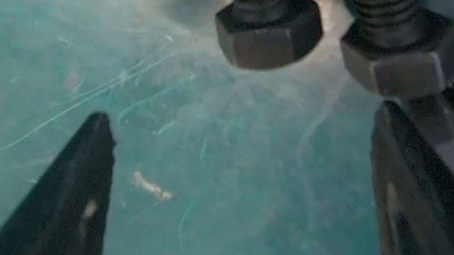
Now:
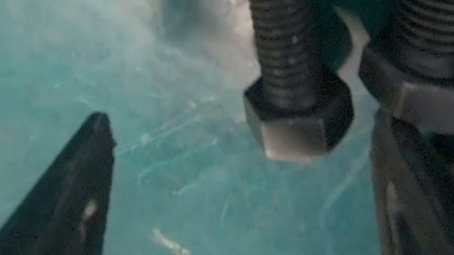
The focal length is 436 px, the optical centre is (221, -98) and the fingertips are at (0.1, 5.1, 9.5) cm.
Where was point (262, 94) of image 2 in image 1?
[232, 12]
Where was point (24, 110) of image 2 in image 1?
[5, 52]
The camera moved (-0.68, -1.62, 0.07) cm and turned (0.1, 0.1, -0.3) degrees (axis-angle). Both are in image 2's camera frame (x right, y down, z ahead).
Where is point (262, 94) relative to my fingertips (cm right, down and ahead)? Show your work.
Match in image 1: (232, 12)
Lens distortion: small
Without the rotation = (232, 12) rotated by (-0.1, -0.1, 0.3) degrees = (231, 13)
Disparity in y = 13 − 94 = -81 px
Pixels from centre = 13 − (-98) = 111 px
Depth = (focal length × move down − pixels from centre × move ahead) / disparity = (436 × (-1.62) − 111 × 0.07) / (-81) = (-706.32 − 7.77) / (-81) = -714.09 / (-81) = 8.8 cm
Right of the camera ≈ 0.8 cm
Down from the camera ≈ 3.6 cm
From the fingertips = (right, down, depth) − fingertips = (0.8, 3.6, 8.8) − (0.1, 5.1, 9.5) = (0.7, -1.5, -0.7) cm
Between the fingers? maybe
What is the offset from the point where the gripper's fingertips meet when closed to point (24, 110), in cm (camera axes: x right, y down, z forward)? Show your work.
Match in image 1: (5, 52)
Lens distortion: small
Without the rotation = (5, 52) rotated by (-0.1, -0.1, 0.3) degrees = (3, 52)
Disparity in y = 52 − 110 = -58 px
Pixels from centre = 52 − (-98) = 150 px
Depth = (focal length × move down − pixels from centre × move ahead) / disparity = (436 × (-1.62) − 150 × 0.07) / (-58) = (-706.32 − 10.5) / (-58) = -716.82 / (-58) = 12.4 cm
Right of the camera ≈ -5.6 cm
Down from the camera ≈ 5.5 cm
From the fingertips = (right, down, depth) − fingertips = (-5.6, 5.5, 12.4) − (0.1, 5.1, 9.5) = (-5.7, 0.4, 2.9) cm
Between the fingers? no
